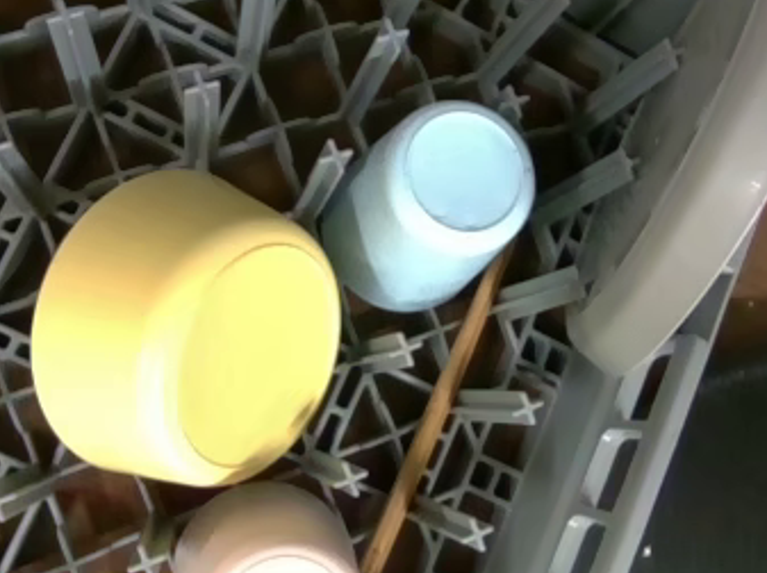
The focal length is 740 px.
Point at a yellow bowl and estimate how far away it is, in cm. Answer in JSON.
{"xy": [185, 330], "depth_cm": 22.6}
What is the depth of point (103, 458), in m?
0.258
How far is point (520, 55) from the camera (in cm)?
33.9
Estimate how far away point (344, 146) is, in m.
0.358
